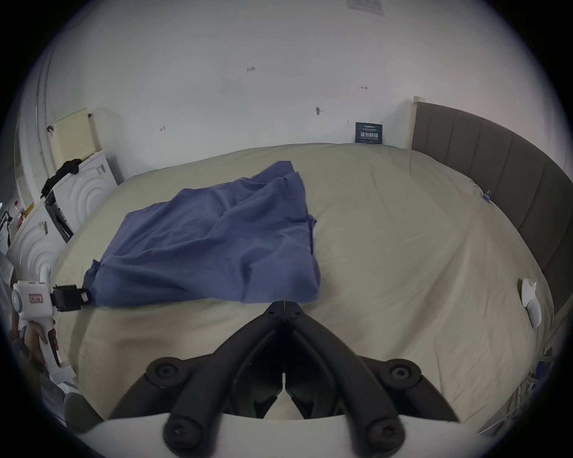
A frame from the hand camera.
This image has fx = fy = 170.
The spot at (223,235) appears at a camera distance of 27.4 centimeters.
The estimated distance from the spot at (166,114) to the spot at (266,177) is 99.4 centimeters.
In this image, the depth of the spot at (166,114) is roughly 73.2 centimeters.
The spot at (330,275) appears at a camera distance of 23.3 centimeters.
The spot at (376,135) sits 83.2 centimeters from the camera.
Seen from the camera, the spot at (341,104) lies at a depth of 74.3 centimeters.
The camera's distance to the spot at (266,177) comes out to 39.8 centimeters.
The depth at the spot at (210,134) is 85.2 centimeters.
